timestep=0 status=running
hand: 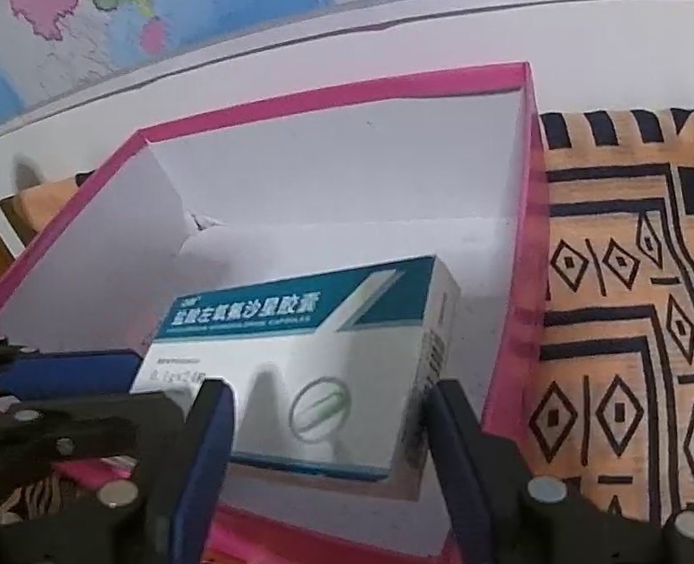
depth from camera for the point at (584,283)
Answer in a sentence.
The range from the camera to the point at (584,283) is 271 mm.
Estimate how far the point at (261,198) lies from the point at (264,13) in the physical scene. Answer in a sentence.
The real-world distance between the point at (264,13) and the point at (261,198) is approximately 139 mm.
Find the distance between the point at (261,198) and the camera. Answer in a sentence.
The point at (261,198) has a depth from the camera of 381 mm.
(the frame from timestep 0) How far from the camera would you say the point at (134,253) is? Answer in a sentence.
Seen from the camera, the point at (134,253) lies at a depth of 372 mm.
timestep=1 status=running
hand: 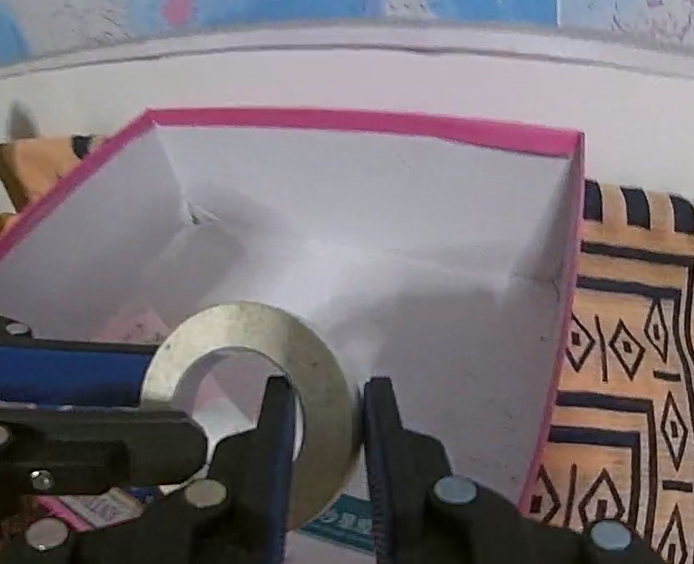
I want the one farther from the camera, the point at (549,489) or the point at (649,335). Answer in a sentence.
Comparing the point at (649,335) and the point at (549,489), the more distant object is the point at (649,335).
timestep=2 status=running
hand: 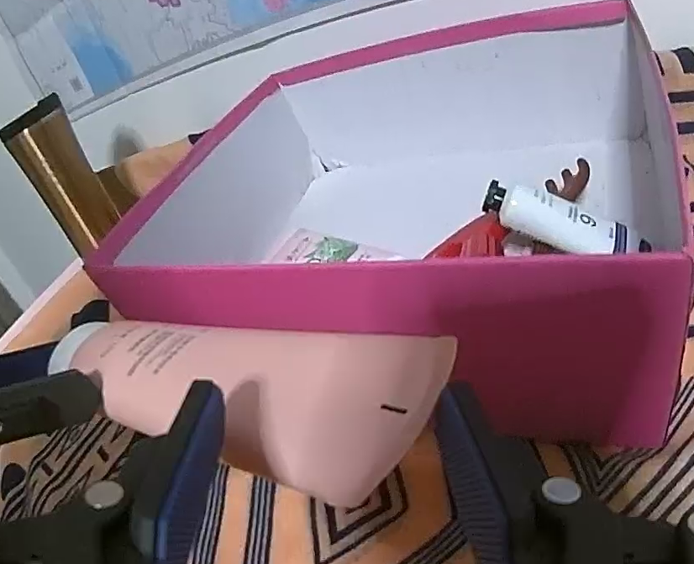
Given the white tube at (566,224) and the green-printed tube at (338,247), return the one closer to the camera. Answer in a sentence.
Looking at the white tube at (566,224) and the green-printed tube at (338,247), the camera sits closer to the white tube.
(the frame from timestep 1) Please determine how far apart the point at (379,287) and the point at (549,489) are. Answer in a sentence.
Between the point at (379,287) and the point at (549,489), the distance is 161 mm.
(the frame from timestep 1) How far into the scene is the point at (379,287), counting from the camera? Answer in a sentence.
Measured from the camera, the point at (379,287) is 324 mm away.
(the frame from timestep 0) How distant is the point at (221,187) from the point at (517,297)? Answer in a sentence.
The point at (517,297) and the point at (221,187) are 287 mm apart.
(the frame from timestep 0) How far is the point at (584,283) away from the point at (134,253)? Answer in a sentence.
A straight line from the point at (584,283) to the point at (134,253) would be 313 mm long.
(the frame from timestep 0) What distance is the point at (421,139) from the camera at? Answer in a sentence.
The camera is separated from the point at (421,139) by 297 mm.
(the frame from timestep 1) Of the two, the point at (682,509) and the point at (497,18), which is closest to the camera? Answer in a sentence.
Of the point at (682,509) and the point at (497,18), the lower depth value goes to the point at (682,509).
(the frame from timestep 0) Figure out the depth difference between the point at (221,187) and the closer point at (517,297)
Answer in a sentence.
The camera's distance to the point at (221,187) is greater than its distance to the point at (517,297) by 234 mm.
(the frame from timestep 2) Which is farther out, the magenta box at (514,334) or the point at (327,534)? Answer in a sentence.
Of the magenta box at (514,334) and the point at (327,534), the camera is farther from the point at (327,534).
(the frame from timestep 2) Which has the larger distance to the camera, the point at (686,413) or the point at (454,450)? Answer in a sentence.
When the point at (686,413) and the point at (454,450) are compared by camera distance, the farther is the point at (686,413).
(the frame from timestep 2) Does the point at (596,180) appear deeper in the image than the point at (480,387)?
Yes.
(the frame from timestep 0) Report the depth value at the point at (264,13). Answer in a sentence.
The depth at the point at (264,13) is 333 mm.
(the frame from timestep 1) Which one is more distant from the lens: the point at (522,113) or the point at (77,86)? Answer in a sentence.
Between the point at (522,113) and the point at (77,86), the greater distance from the camera belongs to the point at (77,86).
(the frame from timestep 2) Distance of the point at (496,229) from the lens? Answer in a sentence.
The z-distance from the camera to the point at (496,229) is 271 mm.
